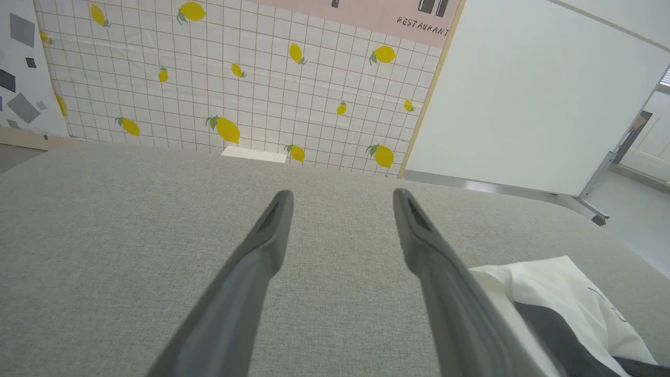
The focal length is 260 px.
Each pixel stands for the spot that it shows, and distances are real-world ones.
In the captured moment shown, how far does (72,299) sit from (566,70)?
158.3 centimetres

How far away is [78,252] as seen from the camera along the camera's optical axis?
0.773 ft

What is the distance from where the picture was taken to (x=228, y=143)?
0.97m

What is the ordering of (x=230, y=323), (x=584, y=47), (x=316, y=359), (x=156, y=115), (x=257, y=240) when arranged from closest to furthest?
1. (x=230, y=323)
2. (x=257, y=240)
3. (x=316, y=359)
4. (x=156, y=115)
5. (x=584, y=47)

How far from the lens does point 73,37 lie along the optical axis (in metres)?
0.75

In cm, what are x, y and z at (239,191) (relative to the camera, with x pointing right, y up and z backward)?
(-13.3, -1.7, -36.6)

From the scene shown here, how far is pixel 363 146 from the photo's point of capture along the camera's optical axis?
99.8 centimetres

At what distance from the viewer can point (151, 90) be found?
85.5cm

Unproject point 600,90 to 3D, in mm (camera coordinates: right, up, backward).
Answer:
(1214, 404, -1101)

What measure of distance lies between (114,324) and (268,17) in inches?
32.78

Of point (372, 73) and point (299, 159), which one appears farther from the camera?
point (299, 159)

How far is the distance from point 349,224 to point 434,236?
0.26 meters

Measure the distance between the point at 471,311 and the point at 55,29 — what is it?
4.027 ft

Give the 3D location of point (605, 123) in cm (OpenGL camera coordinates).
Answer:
(133.0, 27.5, -118.5)

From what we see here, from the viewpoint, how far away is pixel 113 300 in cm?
20.5

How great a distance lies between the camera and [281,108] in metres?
0.91

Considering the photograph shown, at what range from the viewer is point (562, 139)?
121.5cm

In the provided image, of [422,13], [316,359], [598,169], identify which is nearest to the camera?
[316,359]

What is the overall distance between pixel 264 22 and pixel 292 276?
78.9cm

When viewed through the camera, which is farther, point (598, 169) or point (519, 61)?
point (598, 169)

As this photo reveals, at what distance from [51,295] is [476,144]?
137.8 cm

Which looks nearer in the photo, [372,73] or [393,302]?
[393,302]

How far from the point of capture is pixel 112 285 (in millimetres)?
215
